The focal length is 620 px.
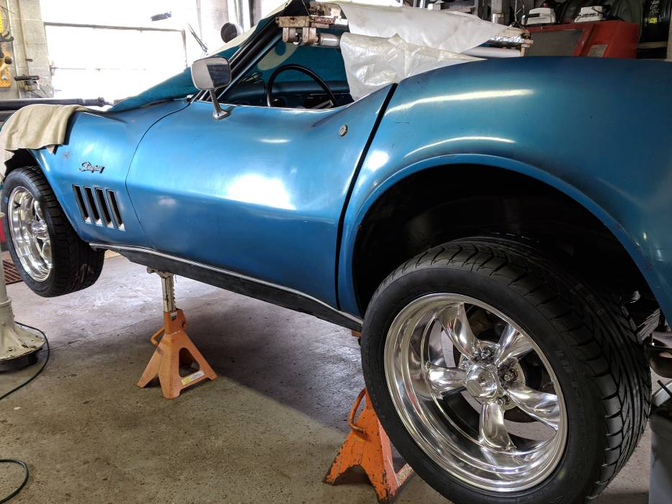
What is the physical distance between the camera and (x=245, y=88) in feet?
8.31

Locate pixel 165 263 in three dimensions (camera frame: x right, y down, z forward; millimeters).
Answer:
(-690, 45, 2485)

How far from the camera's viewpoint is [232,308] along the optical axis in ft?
12.6

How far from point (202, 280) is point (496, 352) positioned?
3.77 feet

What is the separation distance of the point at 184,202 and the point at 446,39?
41.5 inches

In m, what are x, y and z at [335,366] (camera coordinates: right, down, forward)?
(0.00, 0.56, 3.02)

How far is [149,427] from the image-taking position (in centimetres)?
245

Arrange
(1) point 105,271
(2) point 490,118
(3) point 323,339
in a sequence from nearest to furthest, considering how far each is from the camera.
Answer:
(2) point 490,118, (3) point 323,339, (1) point 105,271

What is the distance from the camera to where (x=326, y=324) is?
11.8ft

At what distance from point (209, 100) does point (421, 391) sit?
4.45 feet

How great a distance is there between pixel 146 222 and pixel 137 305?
1.72m

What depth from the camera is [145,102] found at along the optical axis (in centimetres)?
260

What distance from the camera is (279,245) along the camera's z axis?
1.89m

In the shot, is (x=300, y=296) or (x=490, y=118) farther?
(x=300, y=296)

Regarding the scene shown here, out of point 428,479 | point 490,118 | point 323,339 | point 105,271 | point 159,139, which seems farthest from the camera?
point 105,271

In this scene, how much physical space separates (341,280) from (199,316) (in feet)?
7.04

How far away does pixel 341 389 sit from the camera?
9.09ft

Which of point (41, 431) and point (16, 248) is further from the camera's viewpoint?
point (16, 248)

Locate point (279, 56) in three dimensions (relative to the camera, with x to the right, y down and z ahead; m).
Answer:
(-0.22, -0.77, 2.43)

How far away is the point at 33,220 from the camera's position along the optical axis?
324 cm

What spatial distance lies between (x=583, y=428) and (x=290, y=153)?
3.58ft

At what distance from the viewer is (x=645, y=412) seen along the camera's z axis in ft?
4.51
